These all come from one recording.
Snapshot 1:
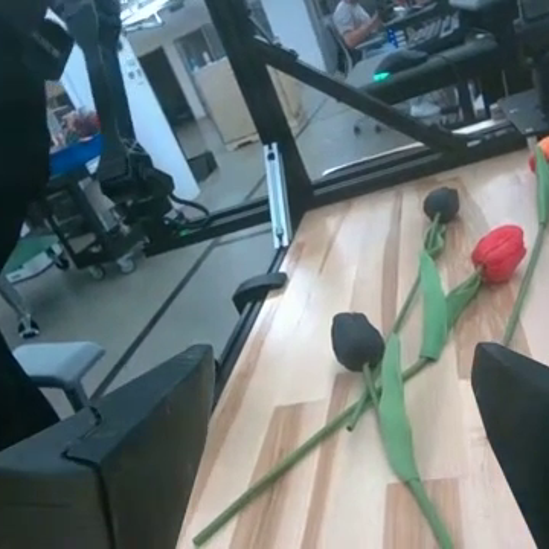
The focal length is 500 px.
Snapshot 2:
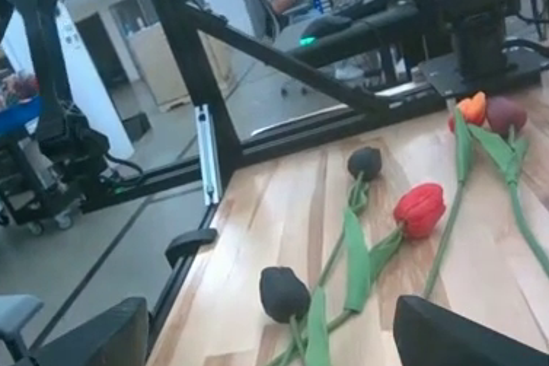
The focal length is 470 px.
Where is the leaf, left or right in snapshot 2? right
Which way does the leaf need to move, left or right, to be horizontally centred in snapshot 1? left
